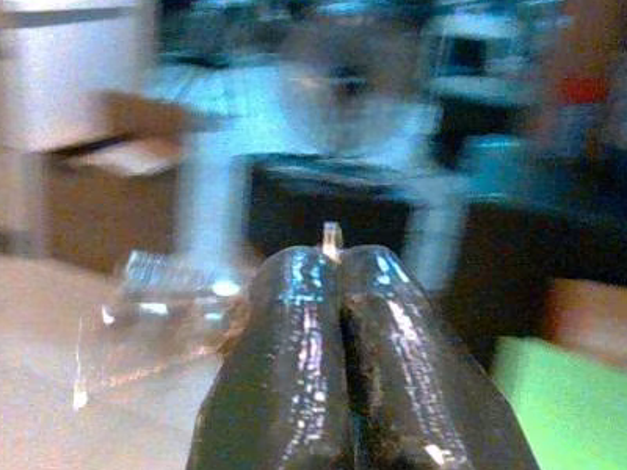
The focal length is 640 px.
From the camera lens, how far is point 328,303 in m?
0.077

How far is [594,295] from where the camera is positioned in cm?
97.2

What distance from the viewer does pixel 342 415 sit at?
6.3cm

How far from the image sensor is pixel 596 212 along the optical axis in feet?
3.359

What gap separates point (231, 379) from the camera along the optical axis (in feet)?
0.216

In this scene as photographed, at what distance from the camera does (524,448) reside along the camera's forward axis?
64 mm

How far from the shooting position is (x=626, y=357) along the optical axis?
86.6cm

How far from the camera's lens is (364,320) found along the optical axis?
7.4 cm

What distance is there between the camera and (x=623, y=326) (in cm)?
91.4
